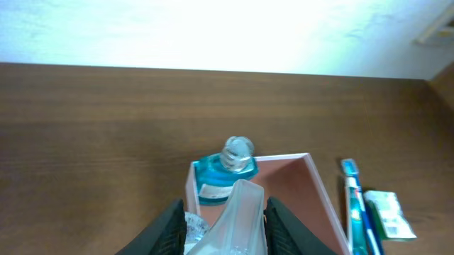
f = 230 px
(1) In which lateral direction, left or right, does the green packet sit relative to the gripper?
Solution: right
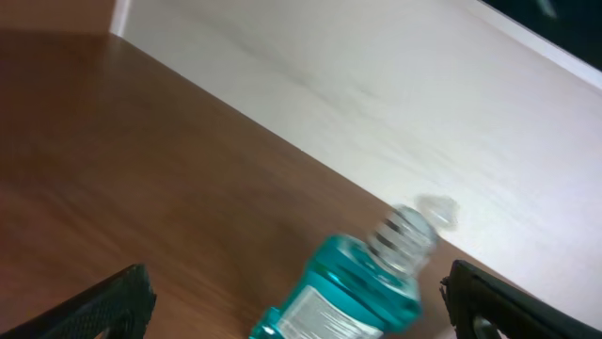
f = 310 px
(2) In which lateral direction, left or right, does the blue bottle sit relative to the gripper?
Solution: right
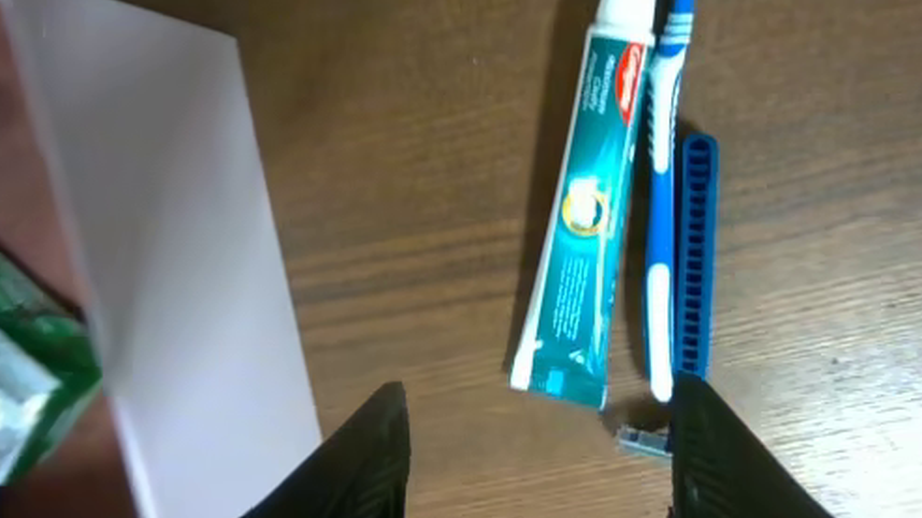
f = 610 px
(3) In which lateral direction, left or right, does the toothbrush at (677,32) sit relative to the gripper?
Solution: right
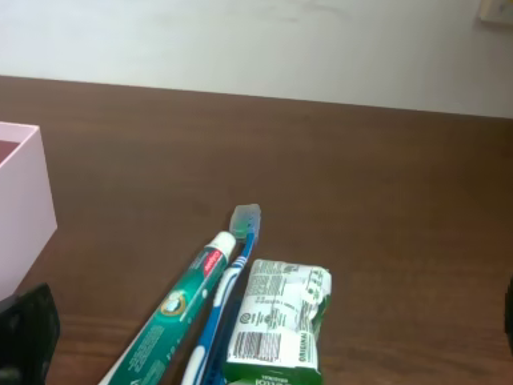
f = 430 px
(4) In which lateral direction, left or right, does the toothbrush at (245,221) sit relative to the gripper?
Solution: left
